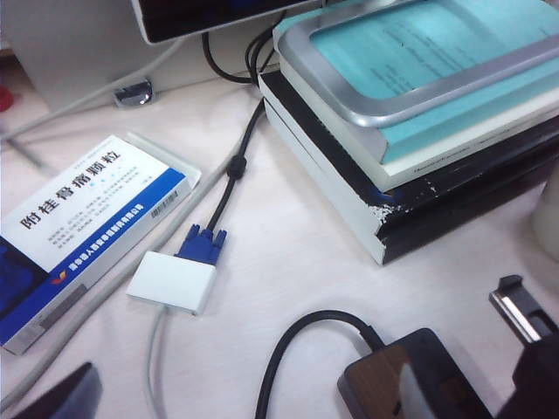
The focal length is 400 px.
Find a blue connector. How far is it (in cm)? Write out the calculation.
Position in the image: (198, 248)
Endpoints: (185, 240), (220, 248)
Apparent size = sqrt((220 - 185)^2 + (248 - 240)^2) = 36 px
True size ≈ 3.0 cm
Depth = focal length * true size / apparent size = 400 * 3.0 / 36 = 33.3 cm
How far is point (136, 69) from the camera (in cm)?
43.7
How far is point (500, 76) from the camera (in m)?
0.333
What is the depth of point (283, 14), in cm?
43.7
